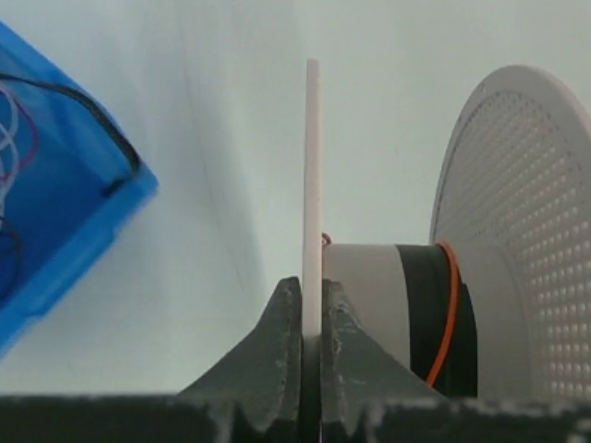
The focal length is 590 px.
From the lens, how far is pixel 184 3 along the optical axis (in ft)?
1.539

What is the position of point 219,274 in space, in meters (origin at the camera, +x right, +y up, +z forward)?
(-0.056, -0.038, 0.426)

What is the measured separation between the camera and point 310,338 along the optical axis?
105mm

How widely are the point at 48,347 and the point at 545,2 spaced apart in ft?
1.754

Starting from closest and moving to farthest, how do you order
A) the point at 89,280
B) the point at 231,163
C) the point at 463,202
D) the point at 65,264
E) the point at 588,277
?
the point at 588,277 < the point at 463,202 < the point at 65,264 < the point at 89,280 < the point at 231,163

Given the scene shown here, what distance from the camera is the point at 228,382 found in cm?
8.5

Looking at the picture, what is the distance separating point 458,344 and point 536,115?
69mm

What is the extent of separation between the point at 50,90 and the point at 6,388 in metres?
0.196

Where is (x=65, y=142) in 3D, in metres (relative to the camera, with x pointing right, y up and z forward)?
(-0.162, 0.056, 0.413)

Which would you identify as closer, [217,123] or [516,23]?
[217,123]

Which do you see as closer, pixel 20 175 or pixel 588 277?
pixel 588 277

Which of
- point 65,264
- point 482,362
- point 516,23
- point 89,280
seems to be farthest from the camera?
point 516,23

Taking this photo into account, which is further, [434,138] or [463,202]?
[434,138]

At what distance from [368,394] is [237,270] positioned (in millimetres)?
354

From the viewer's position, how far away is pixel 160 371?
1.319 feet

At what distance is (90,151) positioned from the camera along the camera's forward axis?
0.393 meters

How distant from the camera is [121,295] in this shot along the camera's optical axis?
1.337 ft

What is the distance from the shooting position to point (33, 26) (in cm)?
43.8

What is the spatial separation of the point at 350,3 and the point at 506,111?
35.8cm

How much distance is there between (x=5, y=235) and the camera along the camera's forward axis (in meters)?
0.393

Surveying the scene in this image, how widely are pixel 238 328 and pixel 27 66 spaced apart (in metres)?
0.216

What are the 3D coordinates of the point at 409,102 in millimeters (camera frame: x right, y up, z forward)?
(97, 103, 495)

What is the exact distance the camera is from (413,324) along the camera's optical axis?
16.6cm
